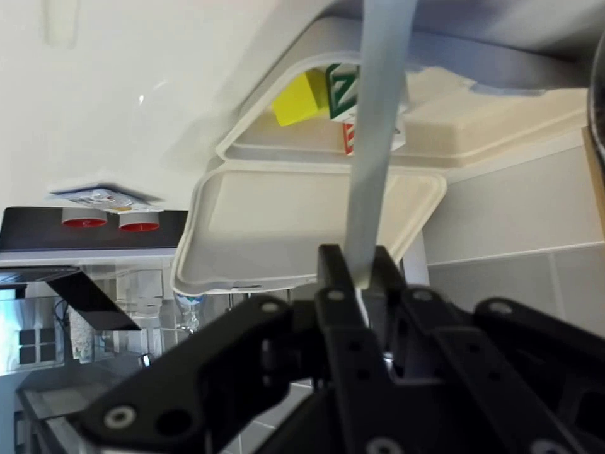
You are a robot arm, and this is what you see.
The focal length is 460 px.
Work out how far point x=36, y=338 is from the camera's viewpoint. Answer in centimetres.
273.5 centimetres.
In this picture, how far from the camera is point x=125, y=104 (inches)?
11.1 inches.
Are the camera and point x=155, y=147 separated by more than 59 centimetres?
No.
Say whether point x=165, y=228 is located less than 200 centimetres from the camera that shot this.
Yes.
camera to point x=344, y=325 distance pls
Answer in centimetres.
11.0 centimetres.
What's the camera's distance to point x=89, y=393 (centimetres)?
265.7 centimetres.
